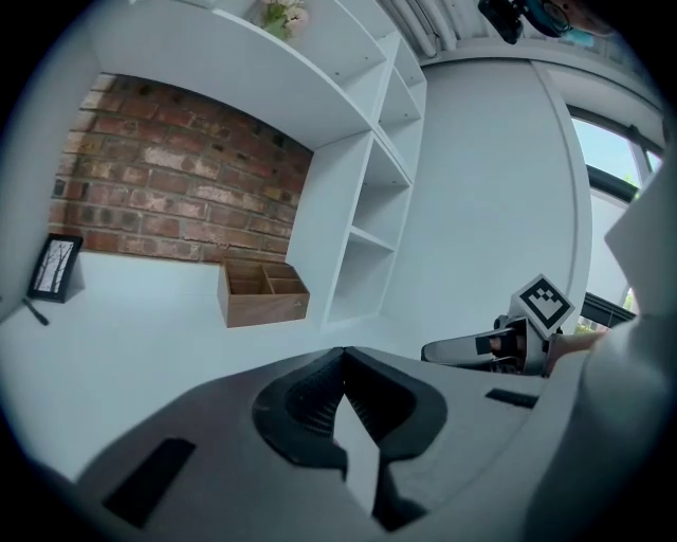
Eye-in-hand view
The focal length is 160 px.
The spot at pixel (x=296, y=247) lies at roughly eighteen inches from the camera.
Going straight from the spot at pixel (x=342, y=233) to the spot at pixel (x=381, y=162) covers eleven inches.
The camera sees the spot at pixel (x=342, y=233) at a depth of fourteen inches.
The spot at pixel (x=430, y=173) lies at roughly twenty-eight inches from the camera.
Checking the spot at pixel (x=266, y=281) against the spot at pixel (x=307, y=255), the farther from the camera turns out to be the spot at pixel (x=307, y=255).
The distance between the lens and the spot at pixel (x=381, y=162) is seventeen inches.
The estimated distance from the spot at pixel (x=430, y=173) to the spot at pixel (x=266, y=281) is thirty-seven inches.
